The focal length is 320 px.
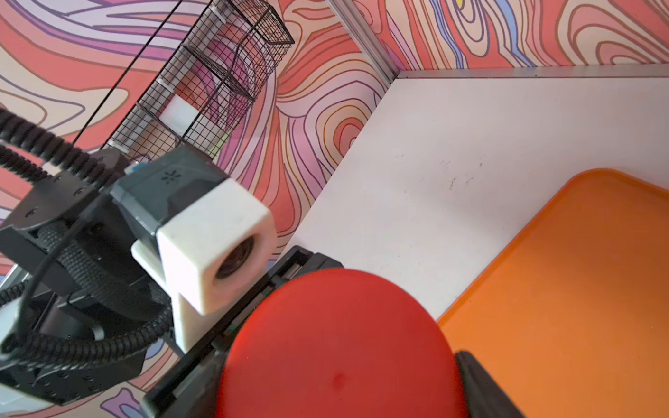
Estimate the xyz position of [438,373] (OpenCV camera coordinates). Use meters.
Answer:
(0.025, 0.037, 0.079)

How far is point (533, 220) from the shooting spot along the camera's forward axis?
399 millimetres

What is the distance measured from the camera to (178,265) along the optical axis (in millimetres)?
104

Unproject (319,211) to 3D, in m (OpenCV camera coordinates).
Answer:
(-0.034, 0.004, 0.735)

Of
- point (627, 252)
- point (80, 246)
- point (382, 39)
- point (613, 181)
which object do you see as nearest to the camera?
point (80, 246)

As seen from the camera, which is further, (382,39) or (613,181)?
(382,39)

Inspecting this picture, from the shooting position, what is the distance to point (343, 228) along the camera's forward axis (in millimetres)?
652

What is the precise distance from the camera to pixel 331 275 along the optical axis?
3.56 inches

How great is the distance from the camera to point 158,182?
113 millimetres

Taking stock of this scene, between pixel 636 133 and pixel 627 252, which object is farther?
pixel 636 133

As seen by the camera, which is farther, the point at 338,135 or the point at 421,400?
the point at 338,135

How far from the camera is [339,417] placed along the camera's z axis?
0.074 meters

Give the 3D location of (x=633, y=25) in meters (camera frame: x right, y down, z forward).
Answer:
(0.390, -0.223, 0.388)

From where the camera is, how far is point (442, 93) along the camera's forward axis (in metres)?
0.644

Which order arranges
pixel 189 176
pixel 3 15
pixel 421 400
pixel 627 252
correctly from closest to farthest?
pixel 421 400
pixel 189 176
pixel 627 252
pixel 3 15

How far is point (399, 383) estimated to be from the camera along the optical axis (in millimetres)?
77

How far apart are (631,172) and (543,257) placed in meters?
0.135

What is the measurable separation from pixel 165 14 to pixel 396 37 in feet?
1.567

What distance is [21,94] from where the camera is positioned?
51.3 centimetres

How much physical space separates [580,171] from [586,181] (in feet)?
0.066

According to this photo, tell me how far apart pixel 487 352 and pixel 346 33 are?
0.684m

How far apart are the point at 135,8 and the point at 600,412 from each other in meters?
0.808

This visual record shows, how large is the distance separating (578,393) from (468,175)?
294mm
